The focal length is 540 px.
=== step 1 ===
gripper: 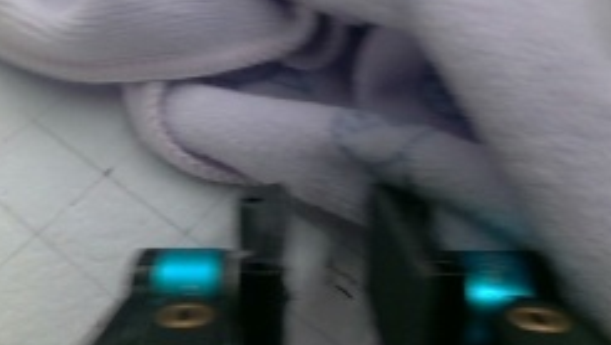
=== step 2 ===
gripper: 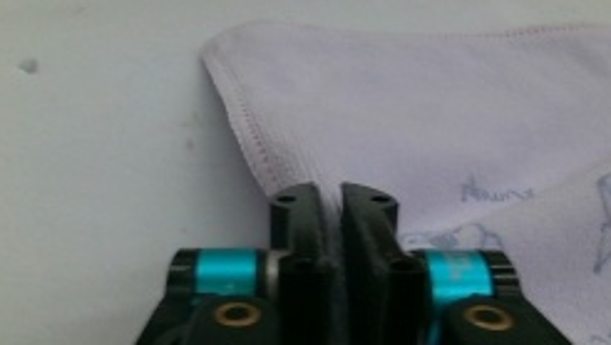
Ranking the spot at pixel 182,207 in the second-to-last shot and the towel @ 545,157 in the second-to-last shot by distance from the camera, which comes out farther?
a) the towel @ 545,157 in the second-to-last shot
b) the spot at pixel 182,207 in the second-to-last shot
b)
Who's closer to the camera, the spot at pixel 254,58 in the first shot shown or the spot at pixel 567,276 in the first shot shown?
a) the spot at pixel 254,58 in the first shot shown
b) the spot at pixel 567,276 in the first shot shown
b)
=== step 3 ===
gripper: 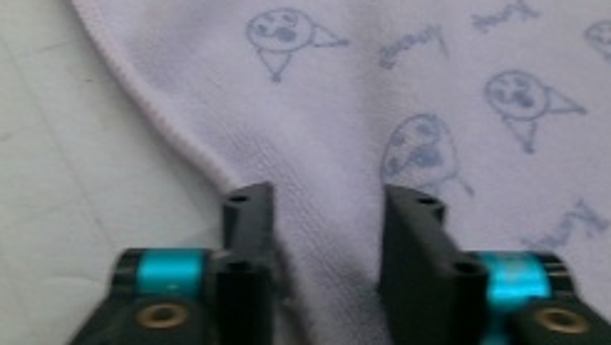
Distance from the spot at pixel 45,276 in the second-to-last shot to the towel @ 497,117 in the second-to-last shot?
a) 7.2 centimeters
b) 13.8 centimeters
b)
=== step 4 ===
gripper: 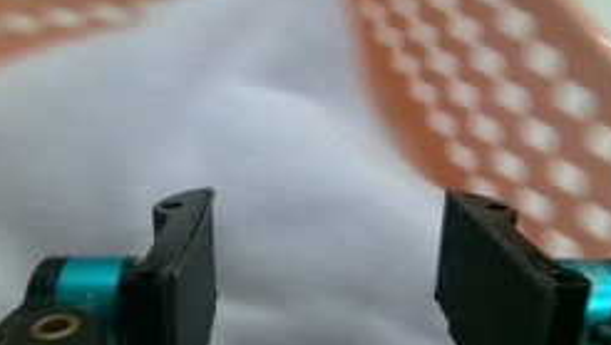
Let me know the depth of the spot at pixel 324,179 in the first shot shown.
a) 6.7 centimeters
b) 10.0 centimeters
b)
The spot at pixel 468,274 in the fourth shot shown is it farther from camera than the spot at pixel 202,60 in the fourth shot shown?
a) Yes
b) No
b)
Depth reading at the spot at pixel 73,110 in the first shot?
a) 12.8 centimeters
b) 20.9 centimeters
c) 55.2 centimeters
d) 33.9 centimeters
a)
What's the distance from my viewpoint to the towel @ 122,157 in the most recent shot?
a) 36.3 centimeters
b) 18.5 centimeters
b)
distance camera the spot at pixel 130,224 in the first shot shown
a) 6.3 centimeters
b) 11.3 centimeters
b)
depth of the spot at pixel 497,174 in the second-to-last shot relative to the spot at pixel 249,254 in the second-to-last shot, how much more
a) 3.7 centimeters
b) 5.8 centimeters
b)
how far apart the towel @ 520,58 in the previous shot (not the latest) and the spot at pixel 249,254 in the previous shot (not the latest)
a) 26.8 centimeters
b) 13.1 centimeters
b)
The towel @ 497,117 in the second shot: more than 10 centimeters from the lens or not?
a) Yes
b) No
a)
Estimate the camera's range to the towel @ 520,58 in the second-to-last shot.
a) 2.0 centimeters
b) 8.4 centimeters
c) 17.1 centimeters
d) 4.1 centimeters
c)
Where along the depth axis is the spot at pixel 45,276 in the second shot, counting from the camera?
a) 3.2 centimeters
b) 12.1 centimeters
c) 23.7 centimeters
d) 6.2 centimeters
b)
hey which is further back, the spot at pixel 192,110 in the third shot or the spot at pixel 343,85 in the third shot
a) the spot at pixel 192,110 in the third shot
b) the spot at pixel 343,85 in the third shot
b)
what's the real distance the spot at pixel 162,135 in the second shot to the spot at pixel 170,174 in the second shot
1.5 centimeters
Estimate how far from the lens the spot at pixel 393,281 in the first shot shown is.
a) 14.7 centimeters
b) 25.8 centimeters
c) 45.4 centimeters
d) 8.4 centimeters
d)
